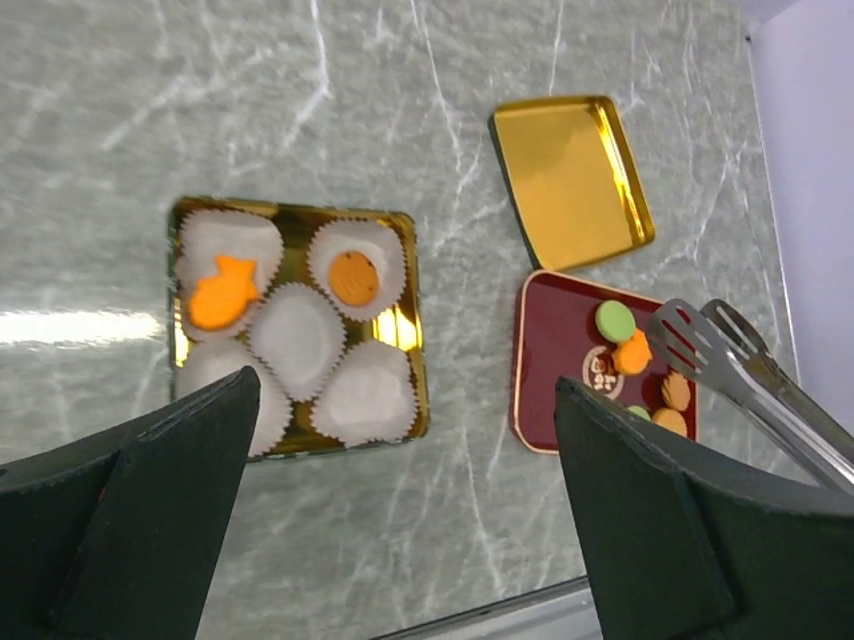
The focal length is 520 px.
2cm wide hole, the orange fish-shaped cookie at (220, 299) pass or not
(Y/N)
N
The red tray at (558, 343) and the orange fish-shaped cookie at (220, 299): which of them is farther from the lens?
the red tray
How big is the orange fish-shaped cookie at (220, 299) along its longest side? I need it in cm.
6.0cm
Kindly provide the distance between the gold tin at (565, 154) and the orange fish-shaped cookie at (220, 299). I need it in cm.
38.2cm
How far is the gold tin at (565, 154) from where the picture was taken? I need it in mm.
548mm
